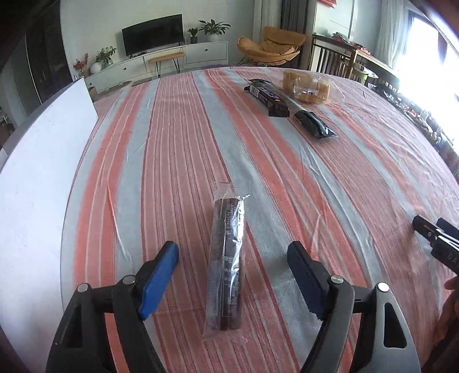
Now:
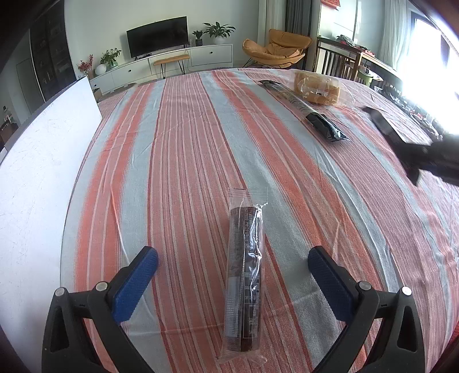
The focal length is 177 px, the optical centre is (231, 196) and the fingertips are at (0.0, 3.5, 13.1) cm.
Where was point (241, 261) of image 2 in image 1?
[222, 246]
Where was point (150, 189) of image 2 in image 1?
[143, 184]
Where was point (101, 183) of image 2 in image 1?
[99, 179]
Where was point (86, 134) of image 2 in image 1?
[82, 133]
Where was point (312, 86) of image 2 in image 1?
[304, 86]
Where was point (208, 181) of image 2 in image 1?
[197, 175]
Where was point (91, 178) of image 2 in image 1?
[89, 175]
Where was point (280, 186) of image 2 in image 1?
[263, 179]
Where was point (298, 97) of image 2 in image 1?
[287, 96]
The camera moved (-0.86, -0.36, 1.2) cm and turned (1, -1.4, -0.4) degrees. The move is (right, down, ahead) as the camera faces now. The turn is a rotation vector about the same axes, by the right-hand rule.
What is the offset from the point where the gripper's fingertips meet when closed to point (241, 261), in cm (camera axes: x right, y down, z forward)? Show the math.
In image 1: (222, 246)
Lens distortion: small
With the camera's turn undone = (222, 246) rotated by (-1, 1.4, 0.4) degrees = (226, 249)
Disparity in x = 226 - 241 = -15 px
Pixels from centre = 226 - 231 = -5 px
Depth = (focal length * move right - pixels from centre * move ahead) / disparity = (177 * (-0.86) - (-5) * 1.2) / (-15) = (-152.22 - (-6)) / (-15) = -146.22 / (-15) = 9.7 cm
Right of the camera = (x - centre x) * depth / focal length = (241 - 231) * 9.7 / 177 = 0.5 cm
Down from the camera = (y - centre y) * depth / focal length = (261 - 196) * 9.7 / 177 = 3.6 cm
From the fingertips = (right, down, depth) - fingertips = (0.5, 3.6, 9.7) - (0.0, 3.5, 13.1) = (0.5, 0.1, -3.4) cm
Would the fingertips close on that exact spot? maybe
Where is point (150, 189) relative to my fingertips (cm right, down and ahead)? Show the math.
In image 1: (143, 184)
Lens distortion: small
With the camera's turn undone = (143, 184) rotated by (-1, 1.4, 0.4) degrees = (148, 187)
Disparity in x = 148 - 150 = -2 px, too small to triangulate
Depth by eye: about 14.3 cm
Right of the camera: about -7.1 cm
Down from the camera: about -0.6 cm
From the fingertips = (right, down, depth) - fingertips = (-7.1, -0.6, 14.3) - (0.0, 3.5, 13.1) = (-7.1, -4.1, 1.2) cm
Would the fingertips close on that exact spot? no
